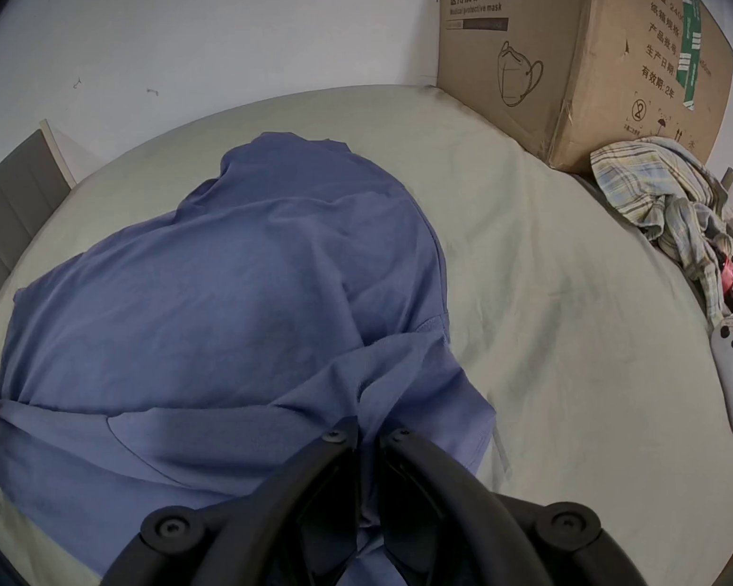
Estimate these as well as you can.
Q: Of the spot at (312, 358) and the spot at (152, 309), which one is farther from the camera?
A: spot at (152, 309)
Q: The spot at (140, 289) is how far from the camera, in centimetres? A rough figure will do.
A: 18
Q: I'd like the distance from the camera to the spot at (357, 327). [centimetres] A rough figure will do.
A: 15
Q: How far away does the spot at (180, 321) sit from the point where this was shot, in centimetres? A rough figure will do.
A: 16
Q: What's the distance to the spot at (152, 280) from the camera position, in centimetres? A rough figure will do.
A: 18
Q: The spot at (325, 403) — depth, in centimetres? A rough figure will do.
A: 12
